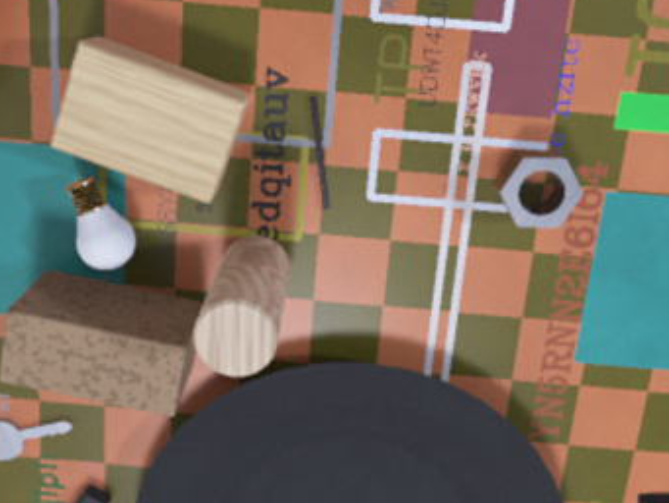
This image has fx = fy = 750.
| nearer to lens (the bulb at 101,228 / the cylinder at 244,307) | the cylinder |
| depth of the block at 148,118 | 31.4cm |
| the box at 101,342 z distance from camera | 32.9cm |
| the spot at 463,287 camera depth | 37.0cm |
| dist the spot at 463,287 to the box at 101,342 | 17.1cm |
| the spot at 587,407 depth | 39.2cm |
